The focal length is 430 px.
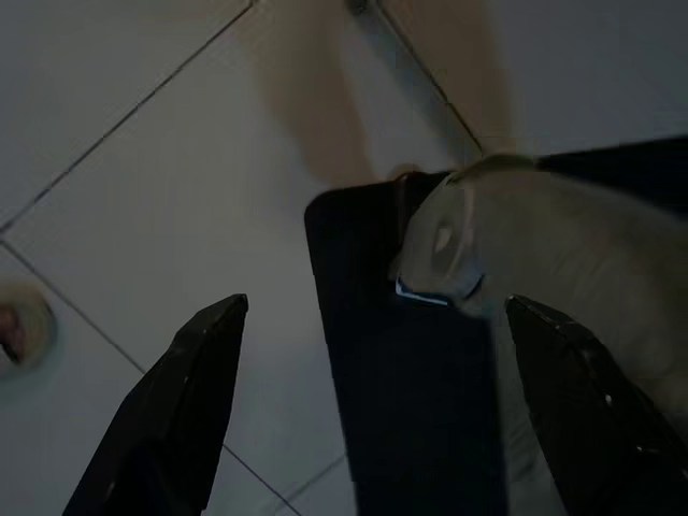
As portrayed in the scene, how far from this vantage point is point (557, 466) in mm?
87

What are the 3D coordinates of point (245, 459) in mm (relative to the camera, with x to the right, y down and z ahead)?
(-157, 318, 679)

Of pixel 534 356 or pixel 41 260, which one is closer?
pixel 534 356

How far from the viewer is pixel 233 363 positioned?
0.332 feet

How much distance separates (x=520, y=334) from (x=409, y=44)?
0.564 meters

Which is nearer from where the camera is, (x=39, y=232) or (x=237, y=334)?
(x=237, y=334)

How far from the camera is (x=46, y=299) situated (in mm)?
583

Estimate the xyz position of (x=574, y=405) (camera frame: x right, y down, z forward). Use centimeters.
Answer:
(4.4, 2.8, 8.1)

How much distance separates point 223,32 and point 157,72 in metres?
0.102

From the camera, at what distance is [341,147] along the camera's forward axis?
23.55 inches

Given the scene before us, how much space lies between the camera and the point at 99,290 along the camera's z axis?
0.598 metres

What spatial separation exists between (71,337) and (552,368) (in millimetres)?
674

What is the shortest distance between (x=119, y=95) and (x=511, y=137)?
21.38 inches

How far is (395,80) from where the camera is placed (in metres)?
0.588

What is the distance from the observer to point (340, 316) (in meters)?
0.640

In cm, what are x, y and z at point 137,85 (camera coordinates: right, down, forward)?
(-27.6, -23.2, 56.7)

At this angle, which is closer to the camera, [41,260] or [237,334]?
[237,334]

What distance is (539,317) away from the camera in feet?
0.318

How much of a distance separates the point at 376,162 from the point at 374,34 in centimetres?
16.9

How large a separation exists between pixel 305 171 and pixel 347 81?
135 millimetres

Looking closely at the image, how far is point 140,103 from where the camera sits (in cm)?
57.0
